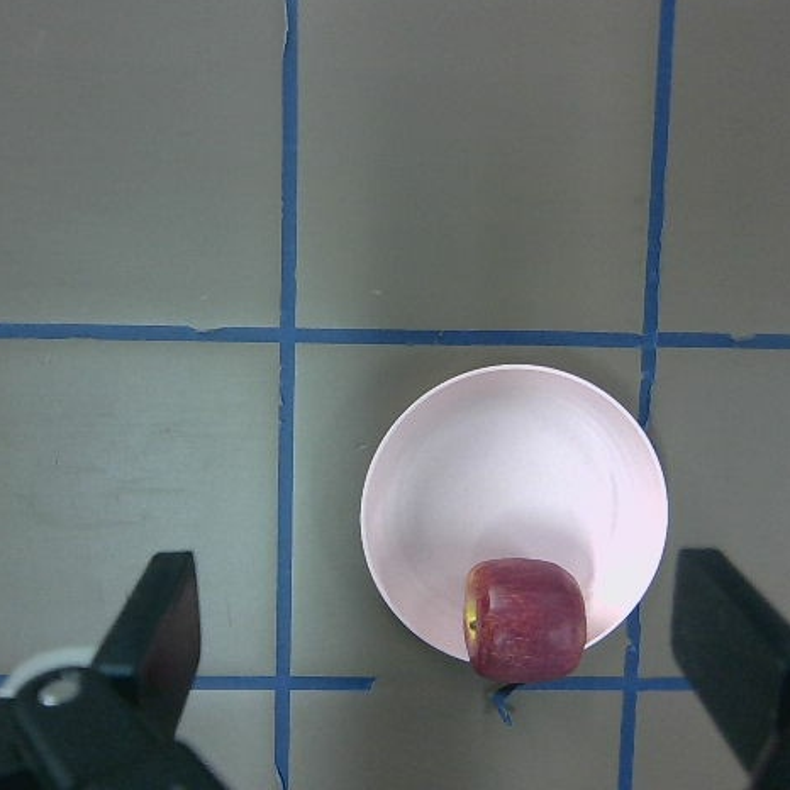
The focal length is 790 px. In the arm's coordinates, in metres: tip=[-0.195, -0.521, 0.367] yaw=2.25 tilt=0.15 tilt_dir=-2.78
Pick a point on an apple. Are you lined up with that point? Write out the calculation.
Apple: pixel (522, 602)
Where the gripper would land: (380, 404)
Gap right in the image ≈ 0.080 m
Gap up in the image ≈ -0.111 m
Image right, in the arm's axes = (cos(yaw), sin(yaw)) = (cos(2.25), sin(2.25)) = (-0.628, 0.778)
Image up, in the arm's axes = (-sin(yaw), cos(yaw)) = (-0.778, -0.628)
Move = gap right × image right + gap up × image up = 0.080 × (-0.628, 0.778) + (-0.111) × (-0.778, -0.628) = (0.036, 0.132) m
Target = tip + move = (-0.195, -0.521) + (0.036, 0.132) = (-0.159, -0.389) m
Length of the move = √(0.036² + 0.132²) = 0.137 m
Lined up (within 0.02 m)? 0.137 ≥ 0.02, so no
